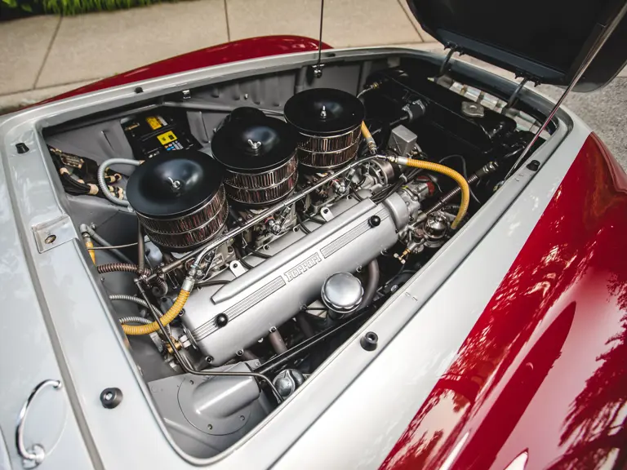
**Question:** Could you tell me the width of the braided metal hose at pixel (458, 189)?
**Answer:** 25 millimeters

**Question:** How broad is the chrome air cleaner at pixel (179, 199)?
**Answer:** 167 millimeters

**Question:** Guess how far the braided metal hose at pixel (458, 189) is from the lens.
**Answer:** 1013 millimeters

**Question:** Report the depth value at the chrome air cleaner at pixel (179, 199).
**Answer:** 741 millimeters

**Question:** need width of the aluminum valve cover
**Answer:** 114 millimeters

